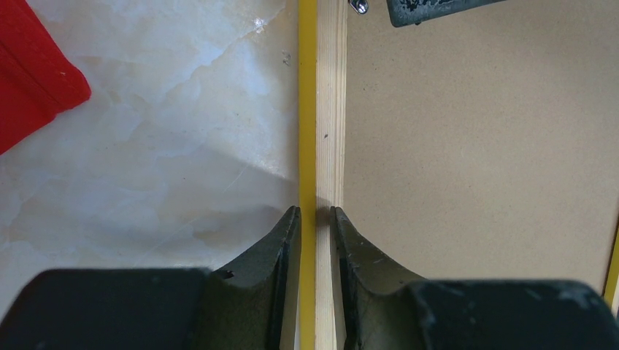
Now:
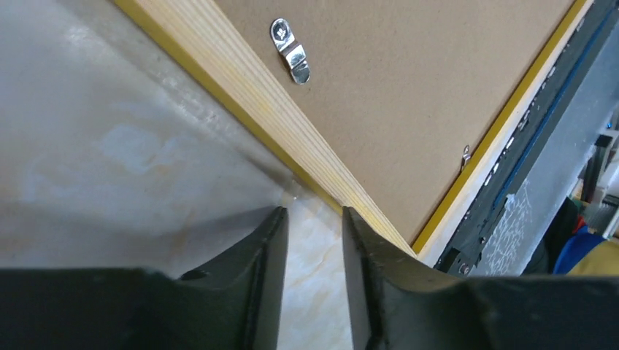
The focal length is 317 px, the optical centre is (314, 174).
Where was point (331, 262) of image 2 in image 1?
out of view
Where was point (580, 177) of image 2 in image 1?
out of view
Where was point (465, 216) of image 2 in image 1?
out of view
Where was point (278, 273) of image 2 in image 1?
on the gripper
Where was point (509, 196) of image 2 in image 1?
out of view
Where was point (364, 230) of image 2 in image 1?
on the gripper
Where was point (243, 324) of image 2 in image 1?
on the gripper
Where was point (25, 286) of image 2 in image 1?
on the gripper
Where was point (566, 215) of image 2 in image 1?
out of view
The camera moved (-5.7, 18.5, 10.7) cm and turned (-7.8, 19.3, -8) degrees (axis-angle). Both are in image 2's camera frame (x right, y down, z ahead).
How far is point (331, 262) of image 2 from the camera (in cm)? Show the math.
In image 1: out of view, so can't triangulate
Estimated depth ≈ 20.0 cm
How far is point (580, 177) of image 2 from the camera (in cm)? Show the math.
In image 1: out of view, so can't triangulate
Estimated depth ≈ 88.3 cm
